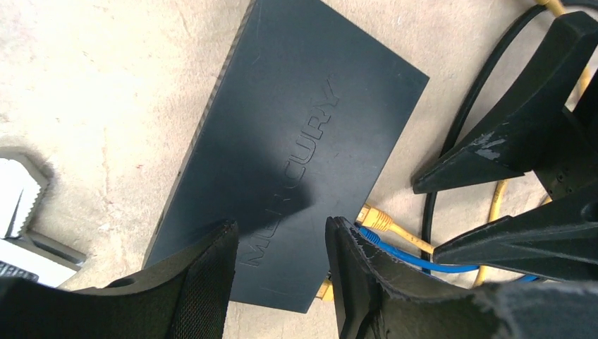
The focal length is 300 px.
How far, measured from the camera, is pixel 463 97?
0.687 ft

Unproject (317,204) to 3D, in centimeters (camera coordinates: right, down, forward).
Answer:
(0.8, 1.8, 16.6)

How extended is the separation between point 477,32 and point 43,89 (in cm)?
24.3

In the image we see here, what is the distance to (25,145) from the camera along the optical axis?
13.5 cm

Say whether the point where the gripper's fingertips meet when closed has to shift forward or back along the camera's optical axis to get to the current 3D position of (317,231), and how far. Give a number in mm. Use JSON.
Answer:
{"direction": "forward", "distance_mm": 23}

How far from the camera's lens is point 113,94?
0.14 m

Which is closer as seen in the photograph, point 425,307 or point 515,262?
point 425,307

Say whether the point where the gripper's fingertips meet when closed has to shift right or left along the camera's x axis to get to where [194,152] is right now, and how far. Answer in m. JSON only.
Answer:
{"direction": "left", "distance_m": 0.041}

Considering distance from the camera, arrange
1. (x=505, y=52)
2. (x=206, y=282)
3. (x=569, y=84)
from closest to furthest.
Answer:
(x=206, y=282) < (x=569, y=84) < (x=505, y=52)

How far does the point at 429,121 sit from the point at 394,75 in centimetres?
6.4

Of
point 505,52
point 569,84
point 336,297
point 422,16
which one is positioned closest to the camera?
point 336,297

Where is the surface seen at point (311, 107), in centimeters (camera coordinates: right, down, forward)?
(0.4, -3.1, 14.8)

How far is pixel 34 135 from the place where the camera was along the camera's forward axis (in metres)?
0.14

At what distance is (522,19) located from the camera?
201mm

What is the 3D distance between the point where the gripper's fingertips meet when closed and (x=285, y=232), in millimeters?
18

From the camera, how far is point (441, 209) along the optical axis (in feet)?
0.77

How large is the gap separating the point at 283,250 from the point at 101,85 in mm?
120

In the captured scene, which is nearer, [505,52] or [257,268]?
[257,268]

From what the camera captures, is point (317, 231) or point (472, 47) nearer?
point (317, 231)

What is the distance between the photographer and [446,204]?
0.24 metres

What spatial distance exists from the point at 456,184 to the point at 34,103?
236 millimetres

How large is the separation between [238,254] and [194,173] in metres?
0.05

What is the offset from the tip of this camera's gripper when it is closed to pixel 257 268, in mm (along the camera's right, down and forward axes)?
(-18, 28, 17)

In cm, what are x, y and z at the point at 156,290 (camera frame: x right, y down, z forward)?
(-3.2, 2.6, 6.6)

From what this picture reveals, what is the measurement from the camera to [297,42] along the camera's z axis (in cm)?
13.6

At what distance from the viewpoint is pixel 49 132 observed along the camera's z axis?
0.447ft

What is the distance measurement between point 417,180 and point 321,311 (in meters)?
0.12
